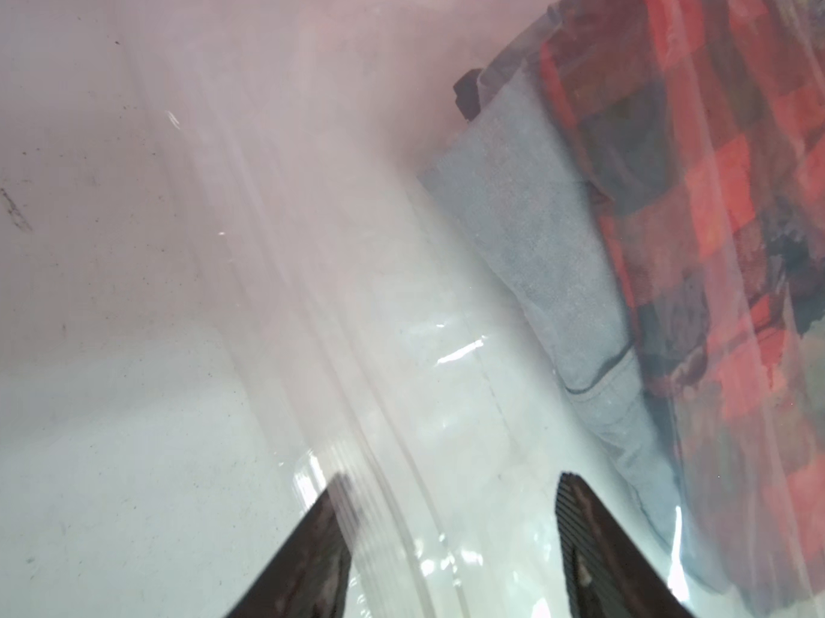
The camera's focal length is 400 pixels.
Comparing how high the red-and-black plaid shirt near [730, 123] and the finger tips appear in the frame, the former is higher.
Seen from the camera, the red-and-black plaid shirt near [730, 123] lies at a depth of 17.4cm.
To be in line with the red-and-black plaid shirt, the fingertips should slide 11.9cm right.
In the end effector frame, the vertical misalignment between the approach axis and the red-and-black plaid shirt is 6.3cm up.
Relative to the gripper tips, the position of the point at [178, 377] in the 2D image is higher.
